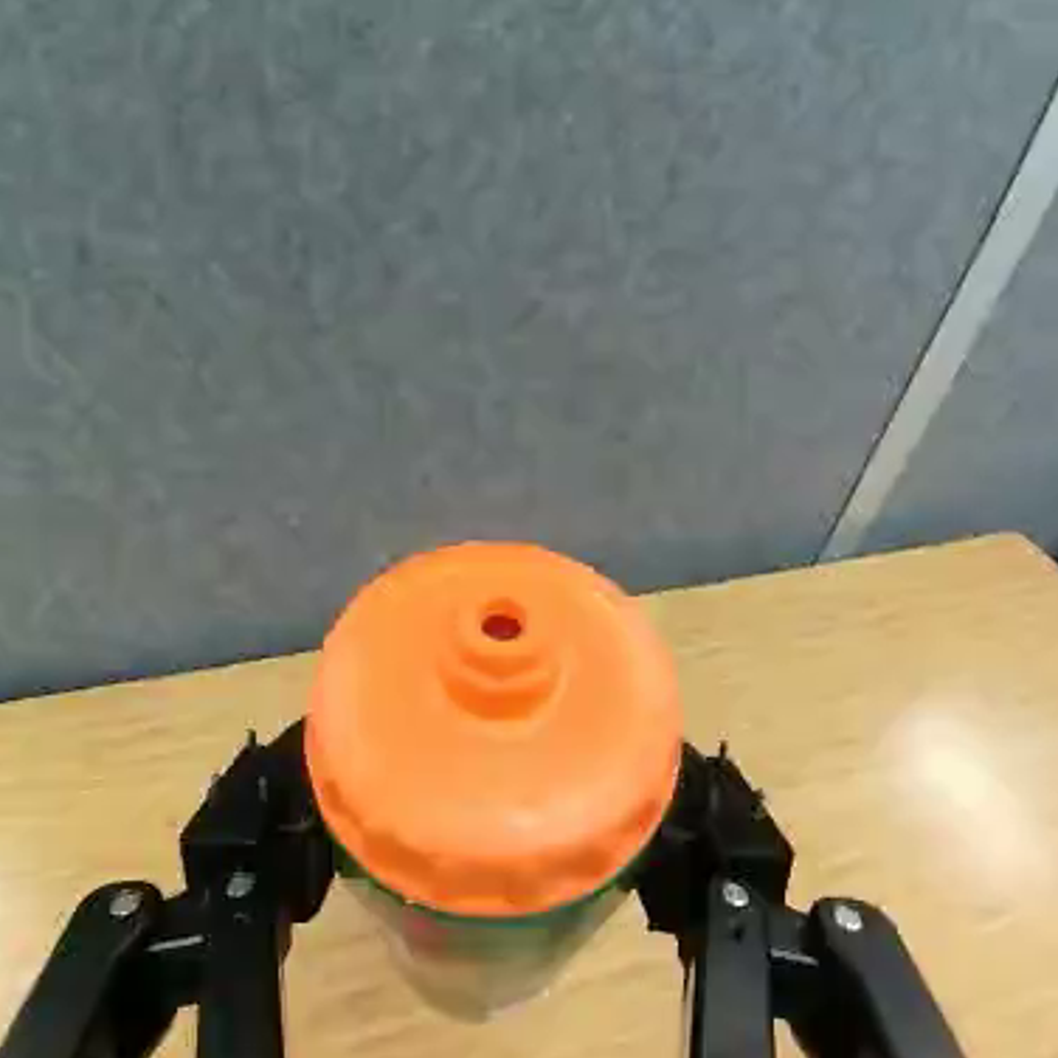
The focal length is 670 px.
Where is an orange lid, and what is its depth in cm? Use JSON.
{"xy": [493, 699], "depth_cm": 10.2}
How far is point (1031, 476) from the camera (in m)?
0.664
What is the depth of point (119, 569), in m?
0.474
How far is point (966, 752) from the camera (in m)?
0.498
